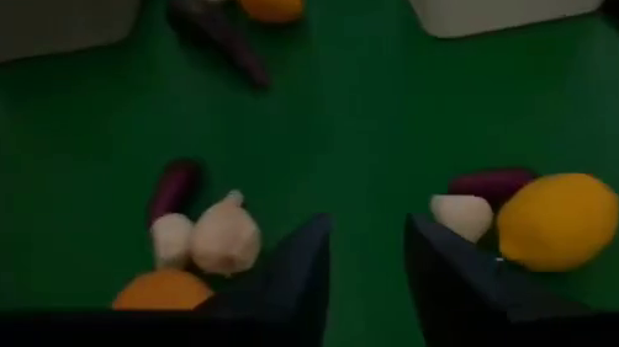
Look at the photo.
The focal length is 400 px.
Query: How far does pixel x=355, y=186 lie from the point of view of this shot?
1. 73 mm
2. 574 mm
3. 289 mm
4. 145 mm
Result: 3
Query: Quick one: depth of pixel x=387, y=238?
1. 120 mm
2. 260 mm
Result: 2
Query: Which of pixel x=503, y=133 or pixel x=350, y=90 is the shorter distance from the camera?
1. pixel x=503, y=133
2. pixel x=350, y=90
Result: 1
Query: Nearer to camera: pixel x=225, y=36, or pixel x=100, y=252?
1. pixel x=225, y=36
2. pixel x=100, y=252
Result: 2
Query: Could you estimate how far pixel x=322, y=129 is from the camera?
1. 329 mm
2. 664 mm
Result: 1
Query: Find the real distance, not the image one, between pixel x=322, y=129 and pixel x=225, y=36.
1. 264 mm
2. 145 mm
Result: 2
